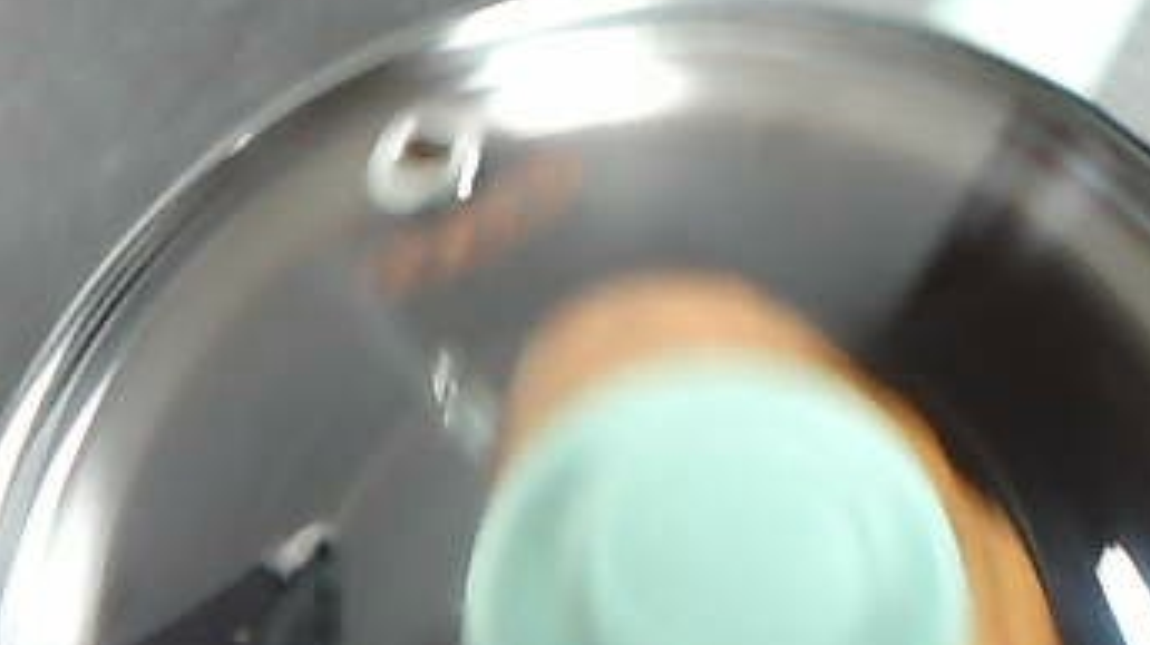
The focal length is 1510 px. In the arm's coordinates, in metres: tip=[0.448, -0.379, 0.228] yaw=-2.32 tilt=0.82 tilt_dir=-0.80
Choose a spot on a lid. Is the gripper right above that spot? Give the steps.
Lid: pixel (767, 389)
Where the gripper would land: (775, 597)
Gap right in the picture ≈ -0.001 m
Gap up in the picture ≈ 0.020 m
Picture right, in the arm's axes = (cos(yaw), sin(yaw)) = (cos(-2.32), sin(-2.32)) = (-0.681, -0.732)
Picture up, in the arm's axes = (-sin(yaw), cos(yaw)) = (0.732, -0.681)
Move = gap right × picture right + gap up × picture up = -0.001 × (-0.681, -0.732) + 0.020 × (0.732, -0.681) = (0.015, -0.013) m
Goal = tip + move = (0.448, -0.379) + (0.015, -0.013) = (0.463, -0.392) m
Length of the move = √(0.015² + (-0.013)²) = 0.01985 m
Lined up (within 0.02 m)? 0.01985 < 0.02, so yes
